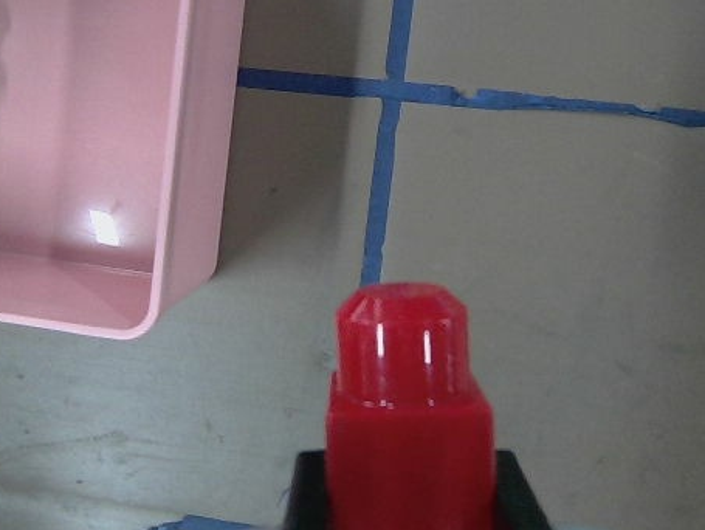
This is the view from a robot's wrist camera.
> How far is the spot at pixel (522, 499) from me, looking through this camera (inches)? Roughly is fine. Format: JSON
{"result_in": 5}
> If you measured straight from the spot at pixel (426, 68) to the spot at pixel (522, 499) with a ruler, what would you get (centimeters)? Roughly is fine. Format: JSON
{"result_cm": 26}
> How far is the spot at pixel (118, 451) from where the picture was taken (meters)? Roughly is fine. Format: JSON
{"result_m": 0.39}
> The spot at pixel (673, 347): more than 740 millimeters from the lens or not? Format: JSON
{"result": false}
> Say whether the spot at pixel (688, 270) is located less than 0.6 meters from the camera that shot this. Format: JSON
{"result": true}
